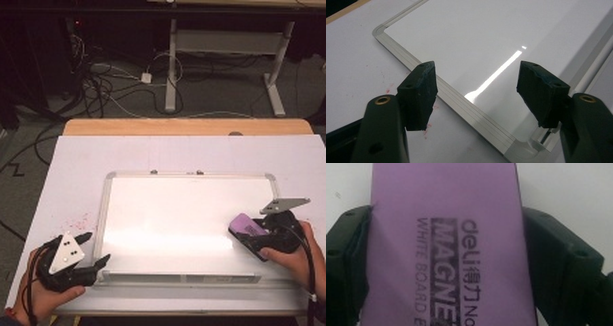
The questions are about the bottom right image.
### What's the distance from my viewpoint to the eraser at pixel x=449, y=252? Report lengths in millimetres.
87 millimeters

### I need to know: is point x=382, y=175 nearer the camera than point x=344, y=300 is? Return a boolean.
false

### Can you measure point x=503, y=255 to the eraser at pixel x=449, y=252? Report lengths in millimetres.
16 millimeters

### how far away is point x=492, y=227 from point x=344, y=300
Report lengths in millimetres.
48 millimeters

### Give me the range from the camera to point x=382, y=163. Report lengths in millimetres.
98 millimeters

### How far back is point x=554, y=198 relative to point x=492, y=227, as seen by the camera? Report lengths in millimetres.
40 millimeters

